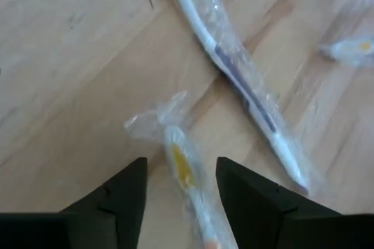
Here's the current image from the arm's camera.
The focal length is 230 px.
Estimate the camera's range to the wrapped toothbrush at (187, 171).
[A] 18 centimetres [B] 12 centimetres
[B] 12 centimetres
